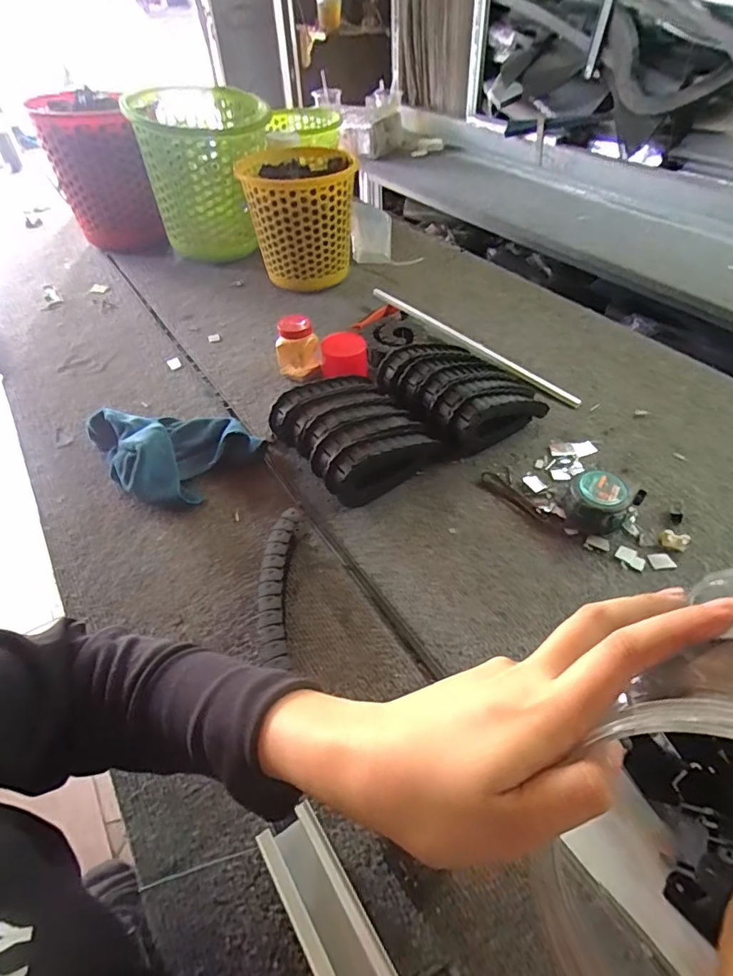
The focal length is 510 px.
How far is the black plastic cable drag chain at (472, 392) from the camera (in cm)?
66.0
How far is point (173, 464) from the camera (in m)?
0.595
